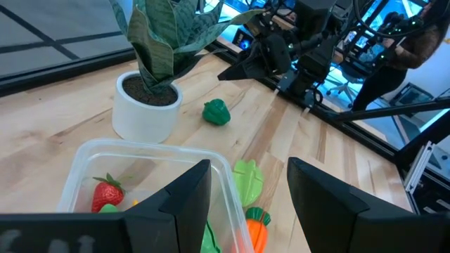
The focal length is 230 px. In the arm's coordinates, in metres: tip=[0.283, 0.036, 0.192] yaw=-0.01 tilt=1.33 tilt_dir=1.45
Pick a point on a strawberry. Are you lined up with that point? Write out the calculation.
Strawberry: pixel (105, 191)
Where the gripper would land, going straight down: below the picture
Gap right in the picture ~ -0.078 m
Gap up in the picture ~ 0.079 m
Picture right, in the arm's axes = (cos(yaw), sin(yaw)) = (cos(-0.01), sin(-0.01)) = (1.000, -0.010)
Picture up, in the arm's axes = (-sin(yaw), cos(yaw)) = (0.010, 1.000)
Move = gap right * picture right + gap up * picture up = -0.078 * (1.000, -0.010) + 0.079 * (0.010, 1.000) = (-0.077, 0.080) m
New position = tip + move = (0.283, 0.036) + (-0.077, 0.080) = (0.206, 0.116) m
Length of the move = sqrt((-0.077)**2 + 0.080**2) = 0.111 m
Lined up (within 0.02 m)? 0.111 >= 0.02, so no
